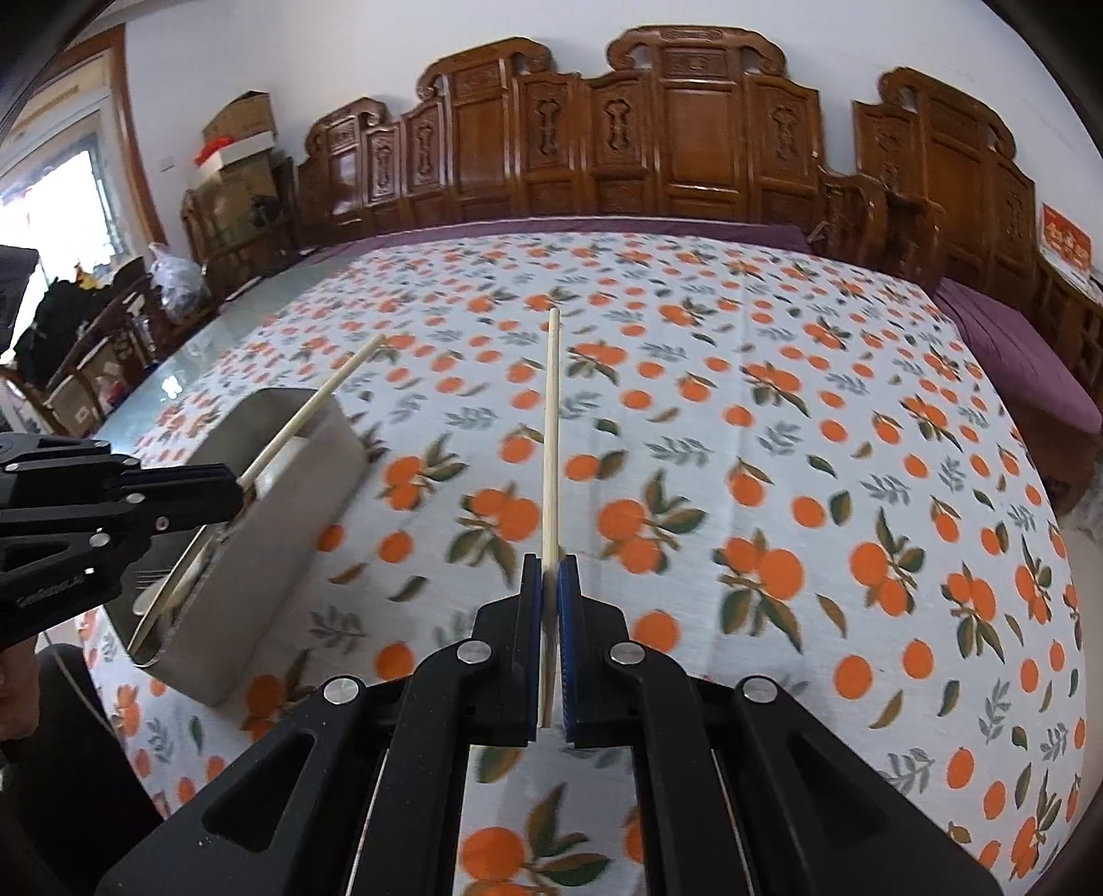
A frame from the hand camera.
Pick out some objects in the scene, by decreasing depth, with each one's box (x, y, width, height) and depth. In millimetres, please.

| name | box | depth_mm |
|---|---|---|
| wooden chair | [181, 159, 118, 164] | 1470 |
| carved wooden sofa | [299, 26, 639, 246] | 841 |

